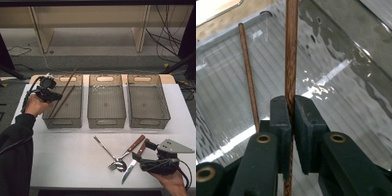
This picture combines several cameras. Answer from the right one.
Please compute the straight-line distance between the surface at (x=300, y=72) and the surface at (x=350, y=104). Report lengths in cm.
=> 7.0 cm.
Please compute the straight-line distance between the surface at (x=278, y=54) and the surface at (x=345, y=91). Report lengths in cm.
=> 9.4 cm.
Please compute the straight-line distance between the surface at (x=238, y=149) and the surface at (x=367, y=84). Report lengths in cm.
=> 14.2 cm.
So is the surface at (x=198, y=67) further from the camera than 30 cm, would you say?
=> No.
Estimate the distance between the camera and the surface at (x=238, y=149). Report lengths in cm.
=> 18.4 cm.
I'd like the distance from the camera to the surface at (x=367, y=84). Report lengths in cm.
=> 16.6 cm.
